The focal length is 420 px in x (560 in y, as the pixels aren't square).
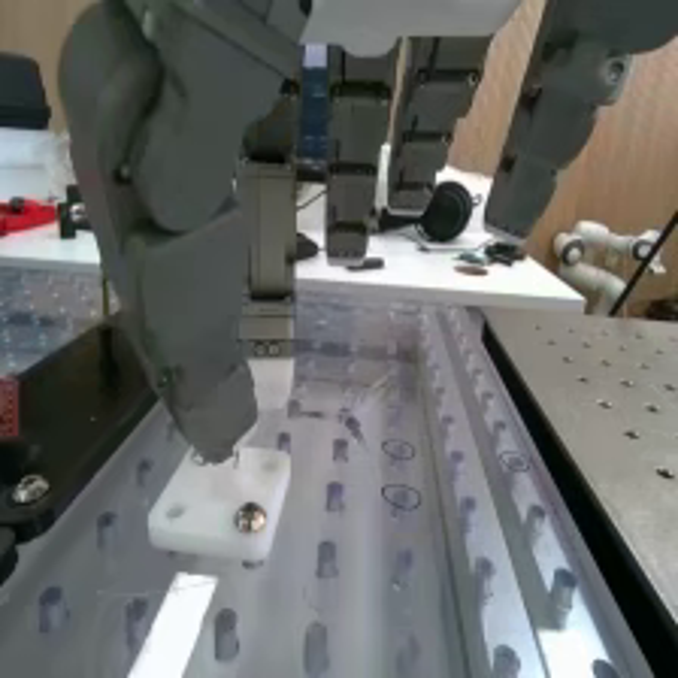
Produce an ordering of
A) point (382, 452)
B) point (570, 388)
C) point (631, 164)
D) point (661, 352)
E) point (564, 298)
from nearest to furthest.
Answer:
1. point (382, 452)
2. point (570, 388)
3. point (661, 352)
4. point (564, 298)
5. point (631, 164)

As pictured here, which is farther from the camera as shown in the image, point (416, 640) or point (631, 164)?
point (631, 164)

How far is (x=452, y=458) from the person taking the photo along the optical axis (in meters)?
0.175

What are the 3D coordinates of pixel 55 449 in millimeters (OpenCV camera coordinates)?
(-107, 32, 154)

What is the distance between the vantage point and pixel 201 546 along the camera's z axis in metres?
0.127

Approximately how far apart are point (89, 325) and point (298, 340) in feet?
0.472

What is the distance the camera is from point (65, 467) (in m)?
0.146

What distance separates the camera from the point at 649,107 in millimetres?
2271

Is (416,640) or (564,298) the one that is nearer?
(416,640)

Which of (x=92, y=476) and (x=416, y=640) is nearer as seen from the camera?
(x=416, y=640)

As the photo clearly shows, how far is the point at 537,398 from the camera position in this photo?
0.735ft

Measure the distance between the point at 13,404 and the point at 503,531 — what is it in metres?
0.177

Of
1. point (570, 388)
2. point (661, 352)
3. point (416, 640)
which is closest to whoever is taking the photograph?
point (416, 640)

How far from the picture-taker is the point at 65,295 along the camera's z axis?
32.4 cm

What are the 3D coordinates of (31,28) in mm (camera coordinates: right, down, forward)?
(-1681, -1256, 2226)

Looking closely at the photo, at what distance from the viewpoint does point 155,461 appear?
0.533 feet

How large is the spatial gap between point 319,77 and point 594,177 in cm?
207.7

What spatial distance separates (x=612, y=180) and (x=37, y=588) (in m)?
2.852

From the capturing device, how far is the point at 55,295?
32.3cm

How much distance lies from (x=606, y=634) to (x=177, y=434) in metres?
0.161

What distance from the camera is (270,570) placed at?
4.91 inches

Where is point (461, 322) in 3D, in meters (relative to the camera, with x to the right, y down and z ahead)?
(0.089, -0.009, 0.312)

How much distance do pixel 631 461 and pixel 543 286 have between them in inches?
20.79
